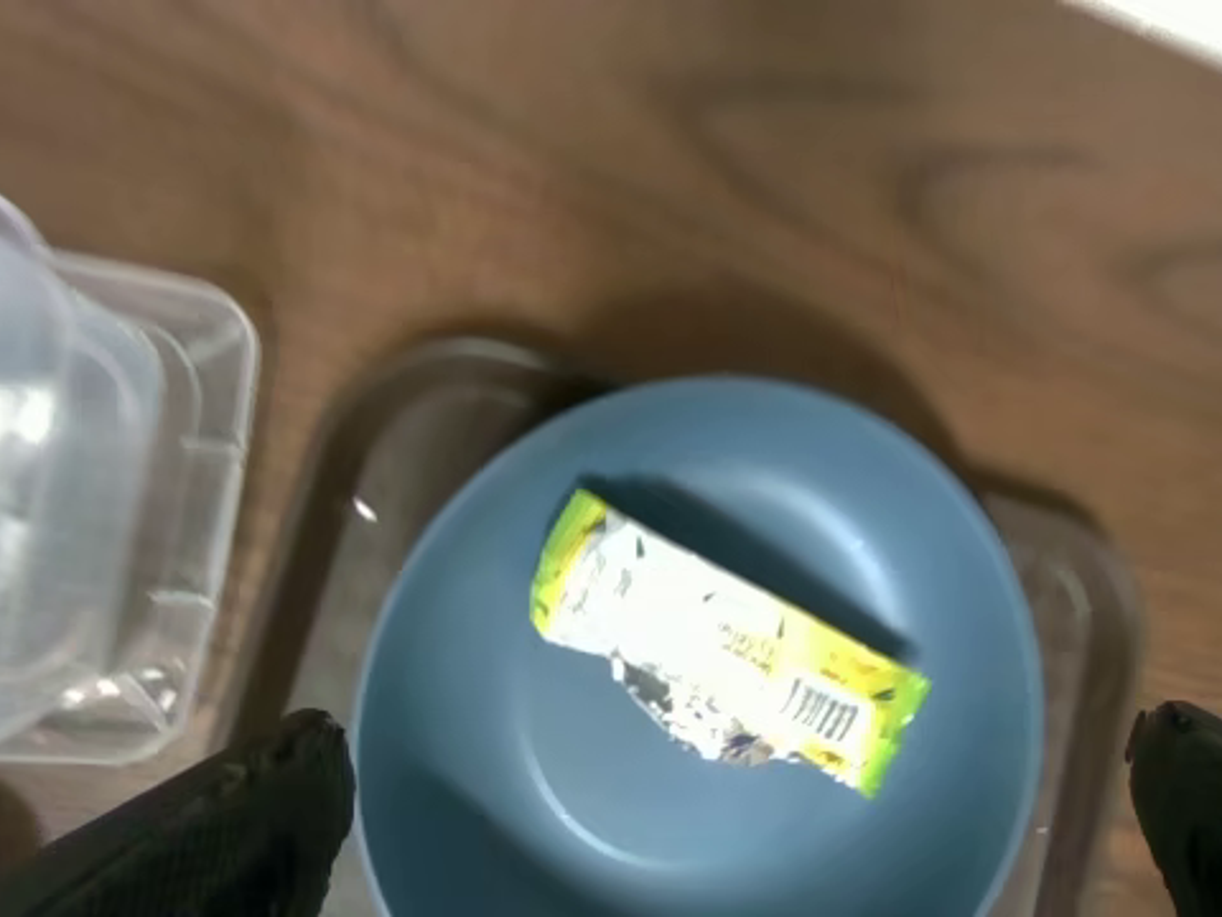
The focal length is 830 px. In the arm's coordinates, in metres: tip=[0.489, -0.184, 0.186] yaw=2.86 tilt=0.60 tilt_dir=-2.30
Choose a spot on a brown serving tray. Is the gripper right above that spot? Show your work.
Brown serving tray: at (469, 390)
Going straight down, the gripper lands at: (580, 610)
Error right in the picture ~ -0.035 m
Error up in the picture ~ 0.069 m
Picture right, in the arm's axes = (cos(yaw), sin(yaw)) = (cos(2.86), sin(2.86)) = (-0.961, 0.278)
Picture up, in the arm's axes = (-sin(yaw), cos(yaw)) = (-0.278, -0.961)
Move = error right * picture right + error up * picture up = -0.035 * (-0.961, 0.278) + 0.069 * (-0.278, -0.961) = (0.014, -0.076) m
Target = tip + move = (0.489, -0.184) + (0.014, -0.076) = (0.503, -0.260) m
Distance to move = sqrt(0.014**2 + (-0.076)**2) = 0.077 m
Lined up (within 0.02 m)? 0.077 >= 0.02, so no
